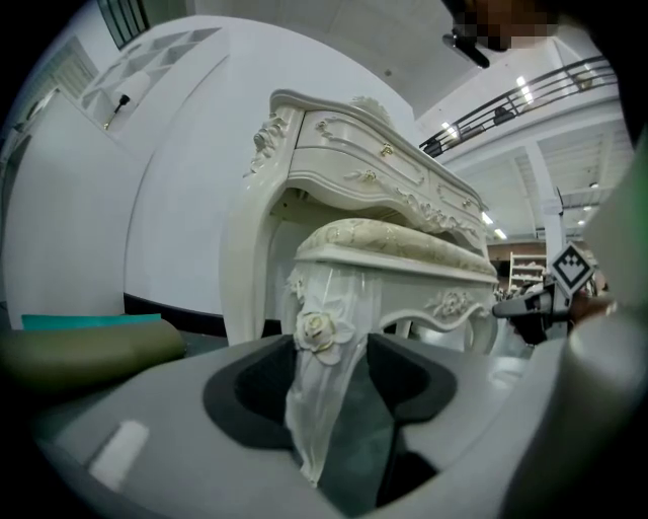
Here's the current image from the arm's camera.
Q: How far is pixel (373, 203) to pixel (450, 199)? [centimetres]
A: 39.0
Q: How far is pixel (322, 170) to pixel (386, 147)? [centimetres]
A: 23.1
Q: How far is pixel (435, 189) to pixel (258, 168)? [centimetres]
A: 56.8
Q: Tell me the distance from the viewpoint to pixel (322, 170). [centimetres]
A: 30.4
Q: how far away is pixel (435, 189) from the camera in this shot
[centimetres]
A: 45.4
Q: At what distance from the camera does pixel (280, 142) appear? [centimetres]
A: 28.5
Q: Pixel (258, 168) or pixel (373, 203): which one is farther away from the camera?
A: pixel (373, 203)
